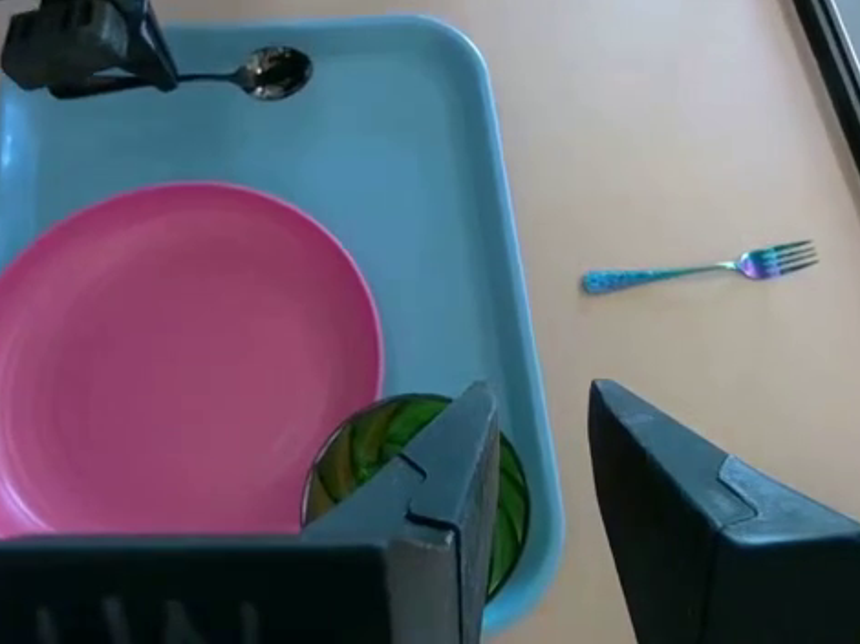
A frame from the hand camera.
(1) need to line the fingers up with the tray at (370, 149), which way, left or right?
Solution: left
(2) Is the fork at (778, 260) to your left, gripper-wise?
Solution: Nope
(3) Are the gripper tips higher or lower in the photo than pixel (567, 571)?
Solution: In the photo, the gripper tips appear higher than pixel (567, 571).
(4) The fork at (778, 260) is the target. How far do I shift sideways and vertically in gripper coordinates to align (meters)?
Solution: You'd move 0.21 meters to the right and 0.07 meters down.
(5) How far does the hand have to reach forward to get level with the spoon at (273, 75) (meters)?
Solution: Looks like 0.39 meters.
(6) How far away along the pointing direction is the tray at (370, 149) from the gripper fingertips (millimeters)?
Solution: About 374 millimeters, forward only.
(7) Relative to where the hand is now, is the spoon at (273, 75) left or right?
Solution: The spoon at (273, 75)? left.
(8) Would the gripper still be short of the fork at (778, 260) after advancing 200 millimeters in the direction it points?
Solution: Yep
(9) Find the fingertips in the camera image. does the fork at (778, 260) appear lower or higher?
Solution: The fork at (778, 260) is higher in the camera image.
